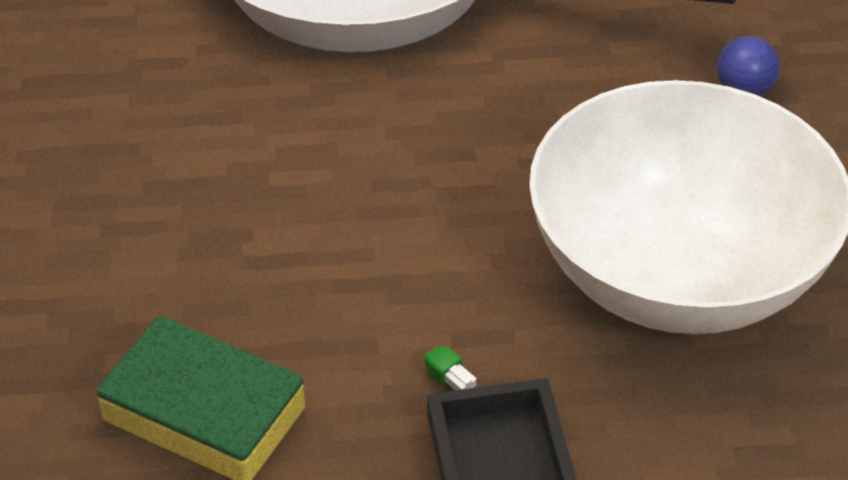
- Which one's nearer, the sponge at pixel x=202, y=398 or the ball at pixel x=748, y=65?
- the sponge
- Estimate how far from the lens the plug at pixel x=448, y=369 is.
- approx. 40.1 inches
- Depth of pixel x=779, y=198 from the viewer?
- approx. 43.0 inches
